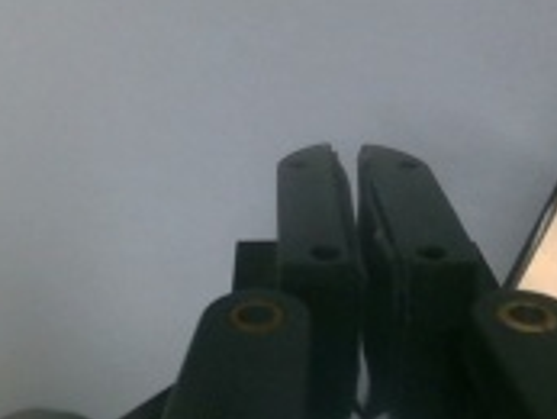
the point at (x=172, y=233) camera depth (cm):
14.1
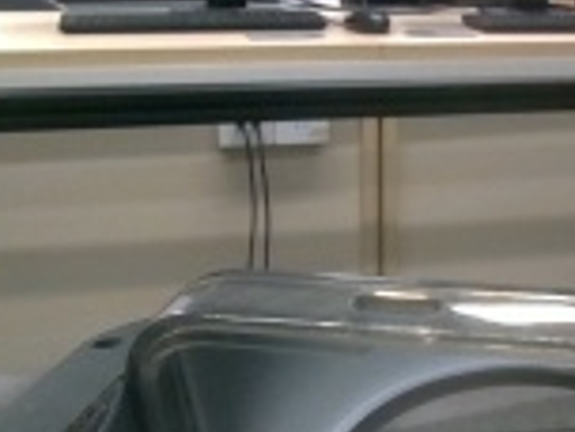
the point at (x=126, y=13) camera depth (cm):
156.2
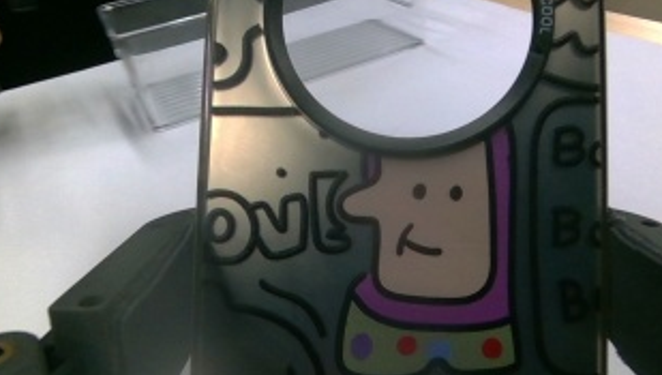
the point at (x=590, y=108) camera depth (cm):
7.4
